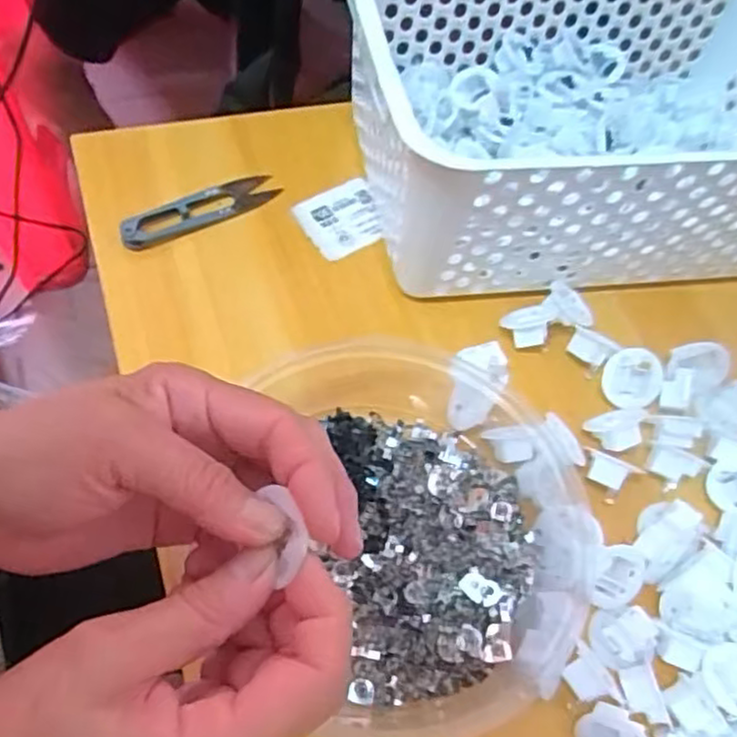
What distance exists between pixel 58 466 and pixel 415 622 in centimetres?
18.0

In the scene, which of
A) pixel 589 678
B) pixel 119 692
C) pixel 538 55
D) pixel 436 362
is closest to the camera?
pixel 119 692

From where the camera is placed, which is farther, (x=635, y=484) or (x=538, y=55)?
(x=538, y=55)

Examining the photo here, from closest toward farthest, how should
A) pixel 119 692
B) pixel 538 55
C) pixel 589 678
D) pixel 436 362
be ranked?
pixel 119 692
pixel 589 678
pixel 436 362
pixel 538 55

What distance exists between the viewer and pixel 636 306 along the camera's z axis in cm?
47.1

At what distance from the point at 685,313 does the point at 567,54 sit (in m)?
0.192

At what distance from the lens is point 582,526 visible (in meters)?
0.342

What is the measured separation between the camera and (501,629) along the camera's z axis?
0.310 m

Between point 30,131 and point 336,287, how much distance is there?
0.698 meters

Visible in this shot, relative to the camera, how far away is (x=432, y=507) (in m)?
0.337

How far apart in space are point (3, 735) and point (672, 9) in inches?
22.38

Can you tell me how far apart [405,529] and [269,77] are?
499 mm

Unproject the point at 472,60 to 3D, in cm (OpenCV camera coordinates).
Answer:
(6.7, -19.9, 51.2)

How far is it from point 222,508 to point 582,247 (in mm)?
275

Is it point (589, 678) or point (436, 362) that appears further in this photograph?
point (436, 362)

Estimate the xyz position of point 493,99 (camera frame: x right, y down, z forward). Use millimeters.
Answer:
(75, -159, 468)

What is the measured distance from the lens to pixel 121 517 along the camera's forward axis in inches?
9.35

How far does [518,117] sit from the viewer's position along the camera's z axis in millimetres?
482

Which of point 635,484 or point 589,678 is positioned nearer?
point 589,678

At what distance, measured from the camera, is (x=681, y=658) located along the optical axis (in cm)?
31.3

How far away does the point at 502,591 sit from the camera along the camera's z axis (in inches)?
12.49

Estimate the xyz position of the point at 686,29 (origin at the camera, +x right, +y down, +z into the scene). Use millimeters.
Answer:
(215, -223, 535)

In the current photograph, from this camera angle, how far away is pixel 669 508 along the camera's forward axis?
0.366 meters
